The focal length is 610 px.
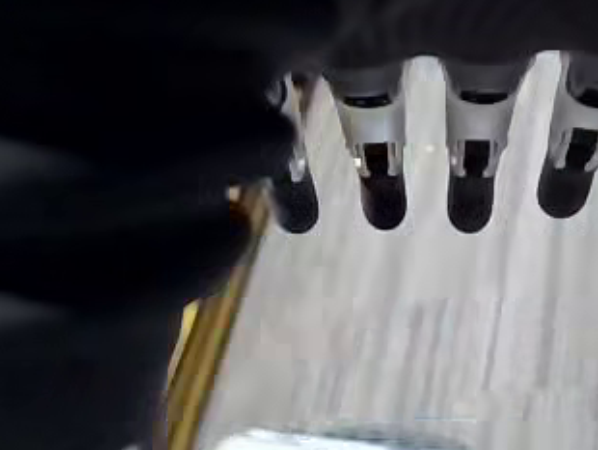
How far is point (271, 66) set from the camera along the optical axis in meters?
0.064

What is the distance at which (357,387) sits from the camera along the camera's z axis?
4.003ft

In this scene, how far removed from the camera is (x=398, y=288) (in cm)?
124.0

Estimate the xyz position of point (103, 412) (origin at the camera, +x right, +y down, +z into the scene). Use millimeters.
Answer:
(-25, 24, 80)

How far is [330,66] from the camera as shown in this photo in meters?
0.091

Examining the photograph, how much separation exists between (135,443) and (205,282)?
4.2cm

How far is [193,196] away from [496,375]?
0.947m

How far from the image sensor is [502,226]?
1045 millimetres

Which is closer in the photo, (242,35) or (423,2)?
(242,35)

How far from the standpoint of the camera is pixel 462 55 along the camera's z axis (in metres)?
0.097

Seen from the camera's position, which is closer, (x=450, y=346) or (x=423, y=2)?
(x=423, y=2)

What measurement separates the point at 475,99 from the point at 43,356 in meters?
0.121

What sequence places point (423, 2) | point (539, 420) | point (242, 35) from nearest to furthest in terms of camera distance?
point (242, 35) → point (423, 2) → point (539, 420)

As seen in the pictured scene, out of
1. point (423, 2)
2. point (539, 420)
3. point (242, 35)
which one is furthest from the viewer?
point (539, 420)

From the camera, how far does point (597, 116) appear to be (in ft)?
0.484

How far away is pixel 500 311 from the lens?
38.22 inches

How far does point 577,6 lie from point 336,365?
1.283 m

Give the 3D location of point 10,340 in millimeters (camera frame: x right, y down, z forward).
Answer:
(-26, 11, 60)

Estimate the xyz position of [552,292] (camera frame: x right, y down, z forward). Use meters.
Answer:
(0.390, 0.102, 0.893)

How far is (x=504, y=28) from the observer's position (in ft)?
0.287

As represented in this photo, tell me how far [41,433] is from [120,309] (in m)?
0.045

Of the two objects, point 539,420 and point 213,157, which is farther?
point 539,420

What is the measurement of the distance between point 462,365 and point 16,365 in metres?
1.005
